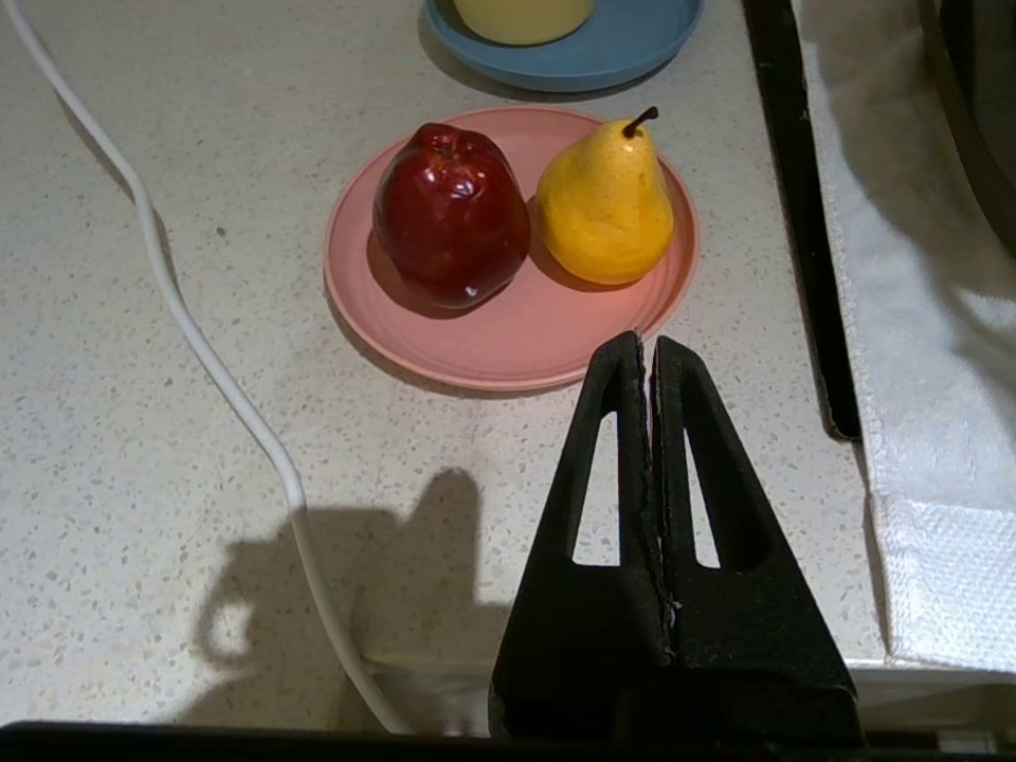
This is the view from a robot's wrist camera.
<question>From this photo, how wide is the apple in metres?</question>
<answer>0.069</answer>
<question>I want to know how far the pink plate is from the camera. Give it in metres.</question>
<answer>0.339</answer>
<question>The pear @ 604,207 from the apple @ 449,207, distance in metres?</question>
<answer>0.071</answer>
<question>At what distance from the camera does the apple appear in metres?</question>
<answer>0.301</answer>
